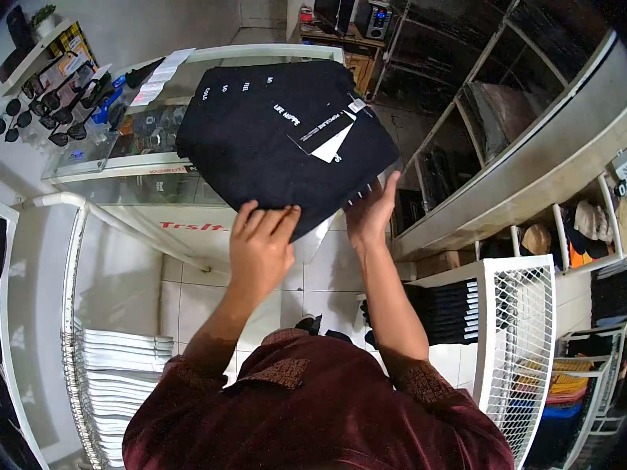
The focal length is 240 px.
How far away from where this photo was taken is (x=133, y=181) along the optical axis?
0.575 m

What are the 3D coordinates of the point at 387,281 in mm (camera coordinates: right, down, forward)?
(116, 72, 358)

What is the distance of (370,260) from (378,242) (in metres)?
0.032

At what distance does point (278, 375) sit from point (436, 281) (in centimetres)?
57.3

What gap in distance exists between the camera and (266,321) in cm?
135.6

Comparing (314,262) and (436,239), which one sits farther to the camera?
(314,262)

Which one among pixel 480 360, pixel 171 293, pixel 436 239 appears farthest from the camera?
pixel 171 293

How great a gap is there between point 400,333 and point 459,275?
338mm

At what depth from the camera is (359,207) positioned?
0.411 meters

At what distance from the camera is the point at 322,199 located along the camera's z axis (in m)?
0.375

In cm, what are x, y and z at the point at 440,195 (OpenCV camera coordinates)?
(62.5, -19.3, 105.7)

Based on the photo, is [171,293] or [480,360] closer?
[480,360]

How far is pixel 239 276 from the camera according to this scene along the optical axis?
12.39 inches

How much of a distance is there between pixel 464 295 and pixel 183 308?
57.66 inches

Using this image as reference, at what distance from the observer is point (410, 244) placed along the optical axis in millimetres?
1330

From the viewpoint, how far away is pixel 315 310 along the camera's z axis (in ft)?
4.700

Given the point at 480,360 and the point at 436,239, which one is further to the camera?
the point at 436,239

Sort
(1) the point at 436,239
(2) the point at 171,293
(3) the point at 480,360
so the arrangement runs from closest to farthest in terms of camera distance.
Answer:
(3) the point at 480,360 → (1) the point at 436,239 → (2) the point at 171,293

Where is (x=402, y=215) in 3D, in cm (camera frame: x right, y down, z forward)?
(59.1, -12.8, 152.0)

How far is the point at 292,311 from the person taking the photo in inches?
54.63

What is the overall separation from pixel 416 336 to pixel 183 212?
80.7 centimetres

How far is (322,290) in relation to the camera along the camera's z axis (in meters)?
1.478

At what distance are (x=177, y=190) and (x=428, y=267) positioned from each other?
55.88 inches
